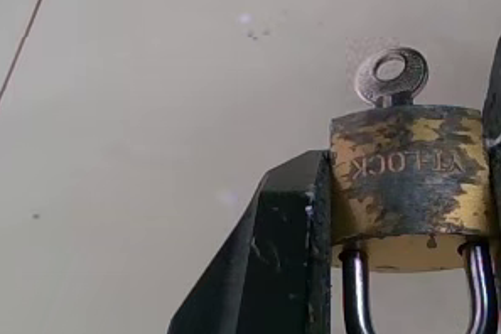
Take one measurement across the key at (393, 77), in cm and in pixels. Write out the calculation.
Physical size ≈ 1.2 cm
Edge pixels: (355, 77), (427, 77)
Size in the image = 427 - 355 = 72 px
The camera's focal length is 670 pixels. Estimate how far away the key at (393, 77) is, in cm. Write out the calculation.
Depth = focal length * physical size / size in the image = 670 * 1.2 / 72 = 11.2 cm
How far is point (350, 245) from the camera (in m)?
0.092
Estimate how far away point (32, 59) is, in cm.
28.4
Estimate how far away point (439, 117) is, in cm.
9.7
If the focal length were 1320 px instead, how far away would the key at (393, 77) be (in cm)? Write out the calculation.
Depth = focal length * physical size / size in the image = 1320 * 1.2 / 72 = 22.0 cm
